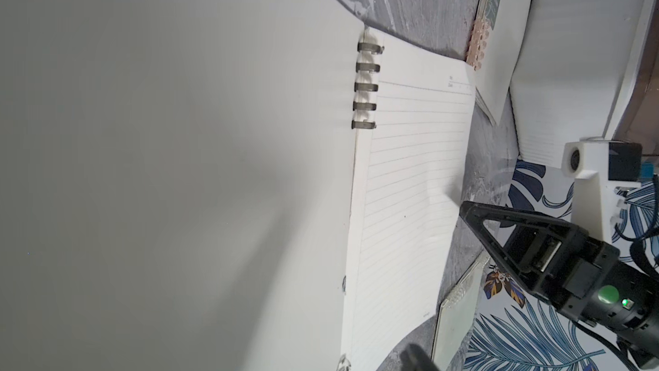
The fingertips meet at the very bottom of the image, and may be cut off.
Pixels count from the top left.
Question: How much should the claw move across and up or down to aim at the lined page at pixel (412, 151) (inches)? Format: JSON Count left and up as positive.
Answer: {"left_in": -2.7, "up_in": 0.1}

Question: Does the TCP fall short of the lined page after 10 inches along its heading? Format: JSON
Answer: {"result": false}

